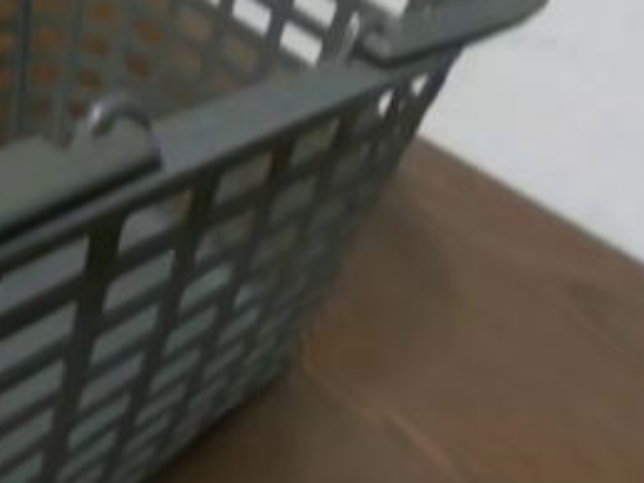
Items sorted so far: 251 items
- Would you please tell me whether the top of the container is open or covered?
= The top of the container is open.
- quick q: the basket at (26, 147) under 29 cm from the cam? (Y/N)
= Y
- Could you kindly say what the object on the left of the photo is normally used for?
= It is normally used for holding and carrying things.
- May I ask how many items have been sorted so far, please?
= So far, 251 items have been sorted.
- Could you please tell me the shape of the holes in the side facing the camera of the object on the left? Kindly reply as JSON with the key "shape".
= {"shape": "rectangular"}
